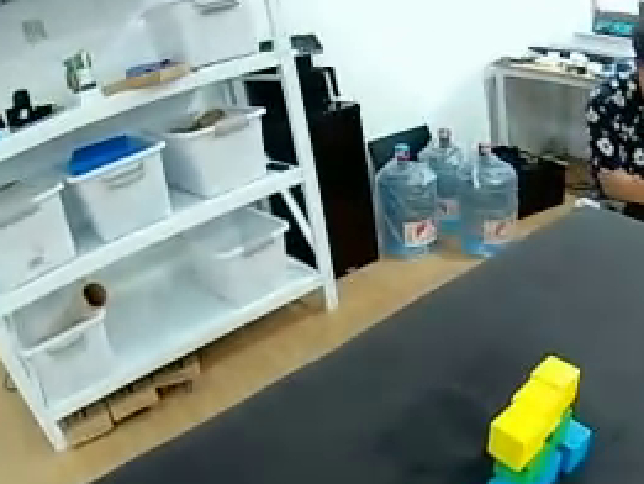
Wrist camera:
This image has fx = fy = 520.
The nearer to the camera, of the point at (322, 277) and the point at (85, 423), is the point at (85, 423).
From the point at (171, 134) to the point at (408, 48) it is 4.2 feet.
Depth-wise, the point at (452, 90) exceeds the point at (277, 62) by 3.3 feet.
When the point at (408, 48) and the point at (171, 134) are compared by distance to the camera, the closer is the point at (171, 134).
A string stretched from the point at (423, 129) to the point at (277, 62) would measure 3.7 feet.
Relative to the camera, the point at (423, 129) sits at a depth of 8.3 feet.
